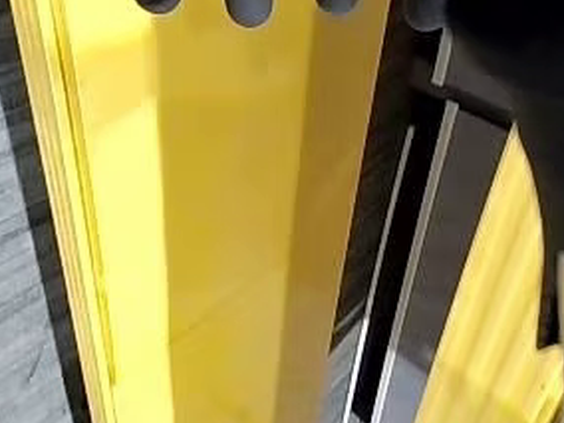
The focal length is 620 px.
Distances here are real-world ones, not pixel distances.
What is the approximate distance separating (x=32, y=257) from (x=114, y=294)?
1.168ft

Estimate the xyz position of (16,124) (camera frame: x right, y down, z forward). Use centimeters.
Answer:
(-36.0, -12.0, 83.7)

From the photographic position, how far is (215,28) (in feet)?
2.01

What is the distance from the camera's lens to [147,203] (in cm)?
66.2

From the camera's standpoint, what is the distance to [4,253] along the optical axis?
0.93m

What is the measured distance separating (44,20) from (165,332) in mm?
449

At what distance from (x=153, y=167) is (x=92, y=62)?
5.88 inches

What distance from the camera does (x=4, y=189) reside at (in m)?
0.88

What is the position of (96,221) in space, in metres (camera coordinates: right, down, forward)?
(-0.182, 0.008, 0.613)

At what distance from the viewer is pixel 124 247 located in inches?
26.14

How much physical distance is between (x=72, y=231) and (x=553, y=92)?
0.60m

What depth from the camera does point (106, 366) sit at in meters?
0.73

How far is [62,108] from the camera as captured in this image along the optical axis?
52.3cm

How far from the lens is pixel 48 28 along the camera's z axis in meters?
0.48

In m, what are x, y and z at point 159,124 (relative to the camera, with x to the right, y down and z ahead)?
(-0.123, -0.088, 0.617)

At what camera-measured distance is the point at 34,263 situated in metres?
0.99
